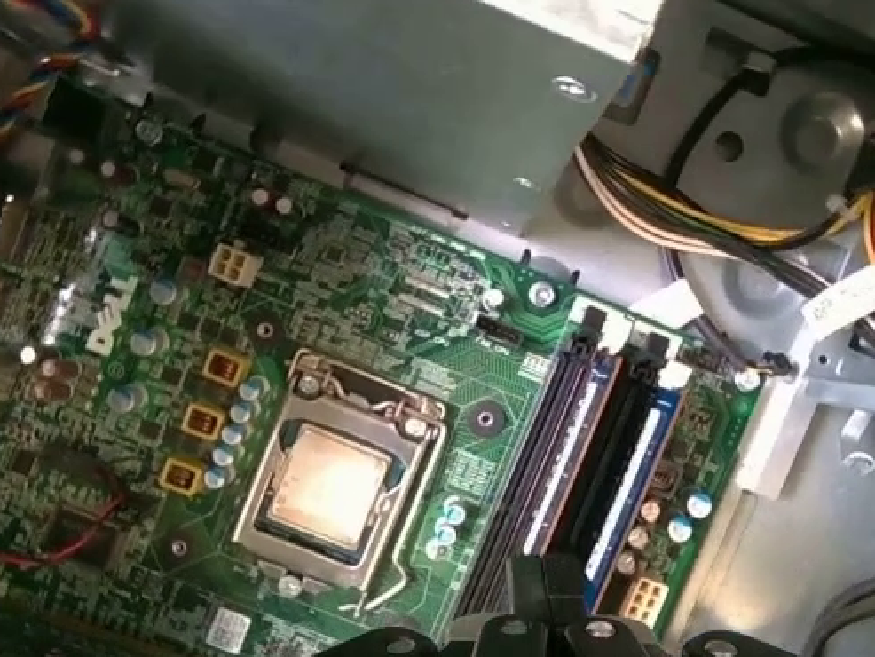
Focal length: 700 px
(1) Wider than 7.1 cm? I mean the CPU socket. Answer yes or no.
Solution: No.
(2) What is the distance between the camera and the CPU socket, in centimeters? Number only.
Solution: 21.9
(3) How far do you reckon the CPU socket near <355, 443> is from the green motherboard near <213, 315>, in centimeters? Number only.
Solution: 6.0
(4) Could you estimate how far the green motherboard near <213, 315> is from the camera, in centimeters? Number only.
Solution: 22.0
